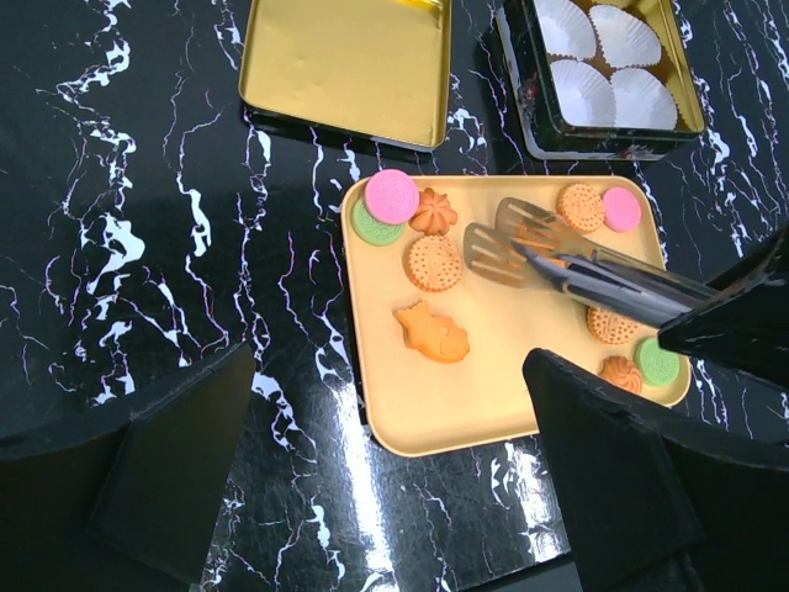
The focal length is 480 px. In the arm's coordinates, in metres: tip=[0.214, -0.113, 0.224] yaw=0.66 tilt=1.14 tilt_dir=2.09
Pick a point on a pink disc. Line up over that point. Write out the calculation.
Pink disc: pixel (390, 191)
Where the gripper would land: (309, 397)
Error right in the picture ~ 0.052 m
Error up in the picture ~ 0.161 m
Picture right, in the arm's axes = (cos(yaw), sin(yaw)) = (cos(0.66), sin(0.66)) = (0.790, 0.613)
Picture up, in the arm's axes = (-sin(yaw), cos(yaw)) = (-0.613, 0.790)
Move = error right * picture right + error up * picture up = 0.052 * (0.790, 0.613) + 0.161 * (-0.613, 0.790) = (-0.058, 0.159) m
Goal = tip + move = (0.214, -0.113) + (-0.058, 0.159) = (0.156, 0.046) m
Distance to move = sqrt((-0.058)**2 + 0.159**2) = 0.169 m
Lined up already (within 0.02 m)? 0.169 >= 0.02, so no
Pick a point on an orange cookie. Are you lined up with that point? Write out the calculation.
Orange cookie: pixel (434, 264)
Where the gripper would land: (309, 397)
Error right in the picture ~ 0.093 m
Error up in the picture ~ 0.107 m
Picture right, in the arm's axes = (cos(yaw), sin(yaw)) = (cos(0.66), sin(0.66)) = (0.790, 0.613)
Picture up, in the arm's axes = (-sin(yaw), cos(yaw)) = (-0.613, 0.790)
Move = error right * picture right + error up * picture up = 0.093 * (0.790, 0.613) + 0.107 * (-0.613, 0.790) = (0.008, 0.142) m
Goal = tip + move = (0.214, -0.113) + (0.008, 0.142) = (0.222, 0.029) m
Distance to move = sqrt(0.008**2 + 0.142**2) = 0.142 m
Lined up (within 0.02 m)? 0.142 >= 0.02, so no
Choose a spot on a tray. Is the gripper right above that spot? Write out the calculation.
Tray: pixel (360, 67)
Where the gripper would land: (309, 397)
Error right in the picture ~ 0.028 m
Error up in the picture ~ 0.286 m
Picture right, in the arm's axes = (cos(yaw), sin(yaw)) = (cos(0.66), sin(0.66)) = (0.790, 0.613)
Picture up, in the arm's axes = (-sin(yaw), cos(yaw)) = (-0.613, 0.790)
Move = error right * picture right + error up * picture up = 0.028 * (0.790, 0.613) + 0.286 * (-0.613, 0.790) = (-0.153, 0.243) m
Goal = tip + move = (0.214, -0.113) + (-0.153, 0.243) = (0.061, 0.130) m
Distance to move = sqrt((-0.153)**2 + 0.243**2) = 0.287 m
Lined up (within 0.02 m)? 0.287 >= 0.02, so no
